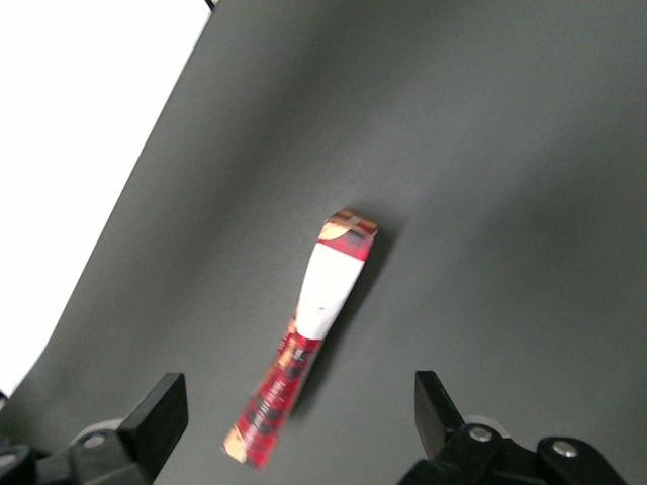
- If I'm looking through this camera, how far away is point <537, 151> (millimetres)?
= 334
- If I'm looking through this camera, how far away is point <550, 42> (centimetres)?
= 32.1
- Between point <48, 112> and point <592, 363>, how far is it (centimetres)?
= 62.3
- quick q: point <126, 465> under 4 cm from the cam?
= no
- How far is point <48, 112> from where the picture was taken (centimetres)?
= 44.7
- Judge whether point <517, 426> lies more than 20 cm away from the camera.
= yes
